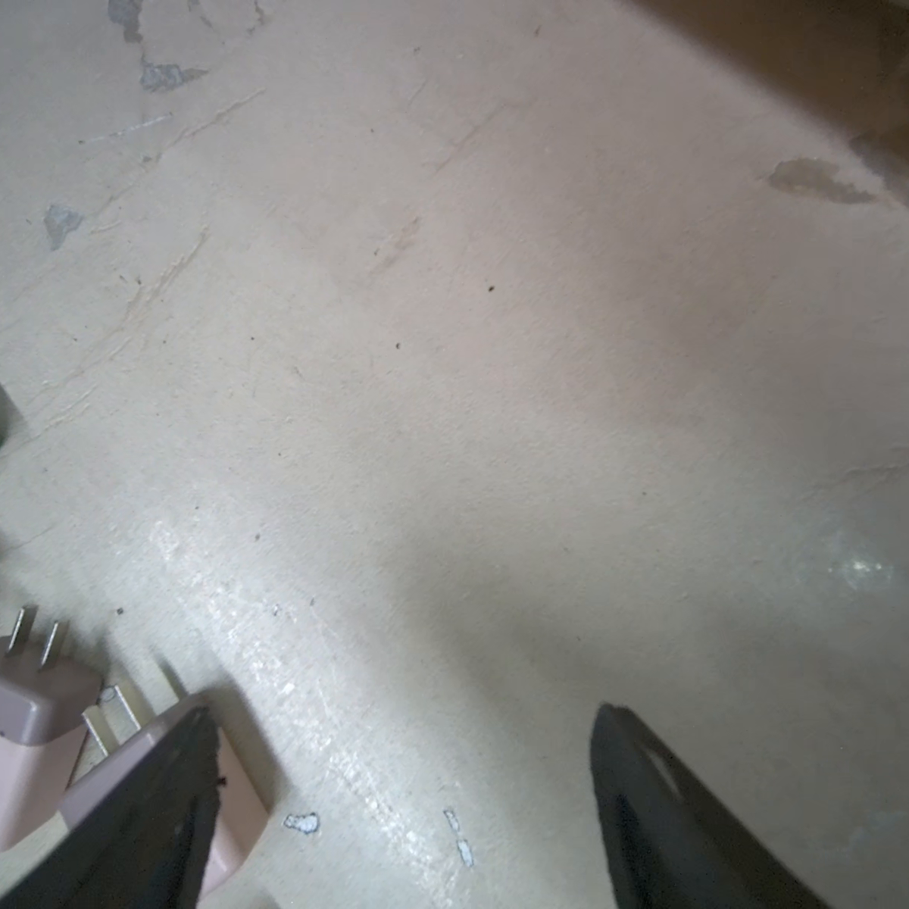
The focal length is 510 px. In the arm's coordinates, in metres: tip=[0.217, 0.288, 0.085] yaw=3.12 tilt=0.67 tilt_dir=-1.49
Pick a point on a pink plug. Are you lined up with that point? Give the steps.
Pink plug: at (241, 812)
Spot straight below the gripper: (428, 665)
Gap right in the image ≈ -0.057 m
Gap up in the image ≈ -0.039 m
Image right, in the arm's axes = (cos(yaw), sin(yaw)) = (cos(3.12), sin(3.12)) = (-1.000, 0.022)
Image up, in the arm's axes = (-sin(yaw), cos(yaw)) = (-0.022, -1.000)
Move = gap right × image right + gap up × image up = -0.057 × (-1.000, 0.022) + (-0.039) × (-0.022, -1.000) = (0.058, 0.038) m
New position = tip + move = (0.217, 0.288) + (0.058, 0.038) = (0.275, 0.326) m
Length of the move = √(0.058² + 0.038²) = 0.069 m
Lined up (within 0.02 m)? 0.069 ≥ 0.02, so no
